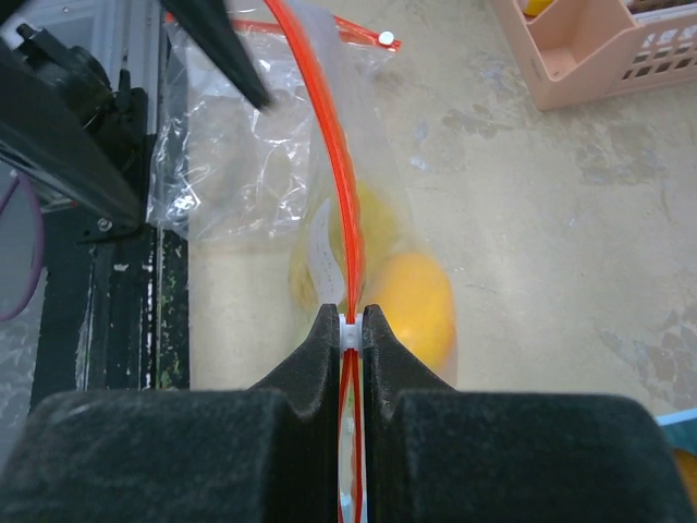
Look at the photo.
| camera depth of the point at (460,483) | 3 cm |
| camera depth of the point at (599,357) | 36 cm |
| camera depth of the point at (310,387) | 8 cm |
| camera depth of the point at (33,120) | 11 cm |
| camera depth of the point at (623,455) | 3 cm |
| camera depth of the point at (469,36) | 51 cm |
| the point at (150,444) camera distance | 3 cm |
